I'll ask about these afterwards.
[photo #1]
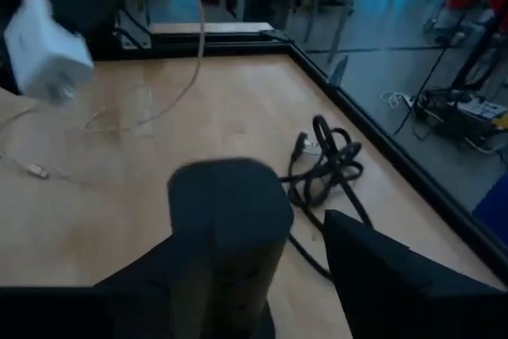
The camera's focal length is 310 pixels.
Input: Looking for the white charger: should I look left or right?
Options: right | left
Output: left
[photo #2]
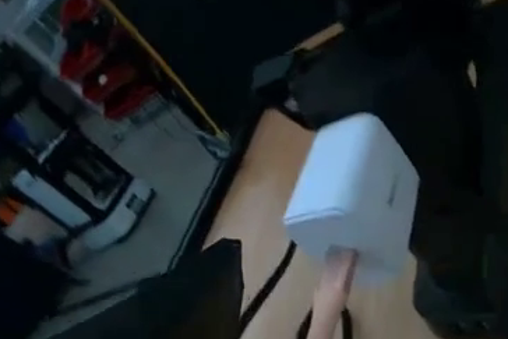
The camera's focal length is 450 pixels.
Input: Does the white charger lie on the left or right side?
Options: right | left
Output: right
